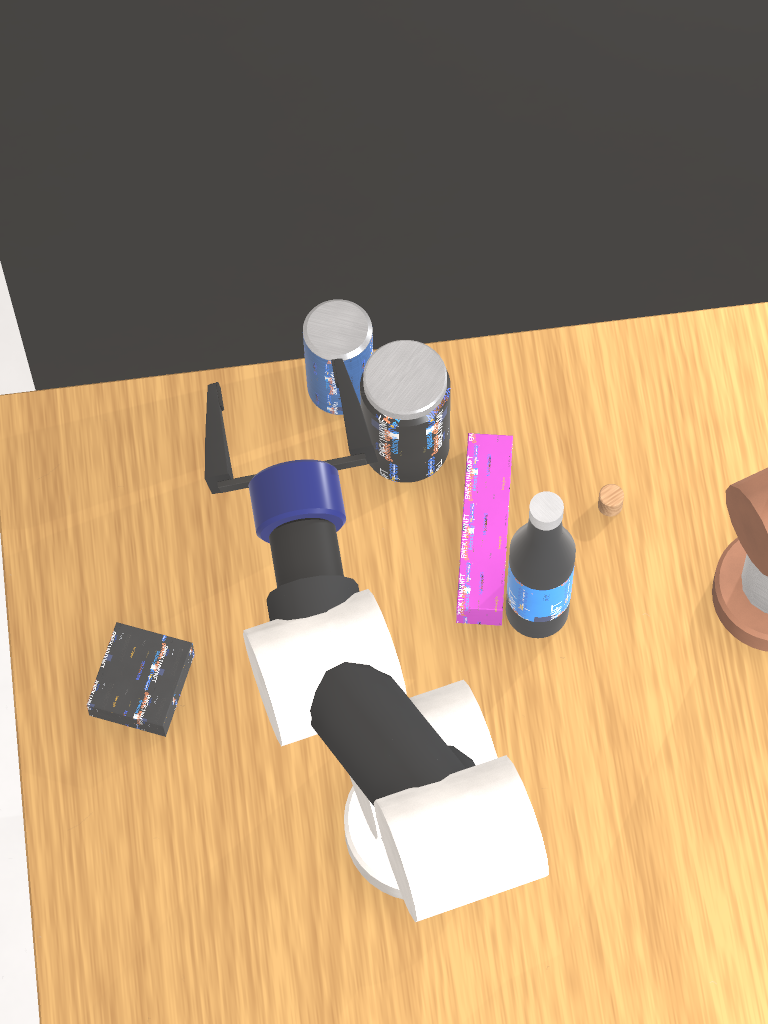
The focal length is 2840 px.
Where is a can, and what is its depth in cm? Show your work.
Position in the image: (335, 341)
Endpoints: (305, 357), (369, 357)
Size in pixels = 369 - 305 = 64 px
Actual size ~ 6.1 cm
Distance = focal length * actual size / size in pixels = 2840 * 6.1 / 64 = 270.7 cm
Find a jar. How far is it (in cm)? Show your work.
Position in the image: (407, 410)
Endpoints: (362, 411), (449, 411)
Size in pixels = 449 - 362 = 87 px
Actual size ~ 8.1 cm
Distance = focal length * actual size / size in pixels = 2840 * 8.1 / 87 = 264.4 cm
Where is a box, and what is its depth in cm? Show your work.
Position in the image: (484, 529)
Endpoints: (478, 623), (489, 434)
Size in pixels = sqrt((489 - 478)**2 + (623 - 434)**2) = 189 px
Actual size ~ 18.7 cm
Distance = focal length * actual size / size in pixels = 2840 * 18.7 / 189 = 281.0 cm
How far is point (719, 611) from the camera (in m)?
2.674
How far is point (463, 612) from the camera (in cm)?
266.5
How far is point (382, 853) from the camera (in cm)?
256.0
